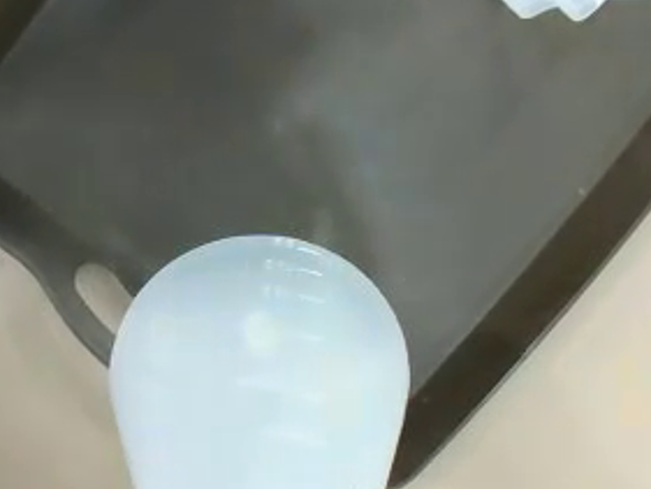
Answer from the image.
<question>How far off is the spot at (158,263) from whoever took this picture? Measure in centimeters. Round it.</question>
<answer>38 centimeters</answer>
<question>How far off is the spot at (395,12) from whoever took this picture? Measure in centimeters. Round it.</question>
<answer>37 centimeters</answer>
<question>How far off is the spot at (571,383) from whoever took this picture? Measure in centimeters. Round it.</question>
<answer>43 centimeters</answer>
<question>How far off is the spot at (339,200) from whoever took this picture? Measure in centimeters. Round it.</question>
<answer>38 centimeters</answer>
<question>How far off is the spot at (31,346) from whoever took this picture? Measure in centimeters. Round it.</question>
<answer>38 centimeters</answer>
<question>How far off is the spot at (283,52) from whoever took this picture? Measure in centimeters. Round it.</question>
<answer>37 centimeters</answer>
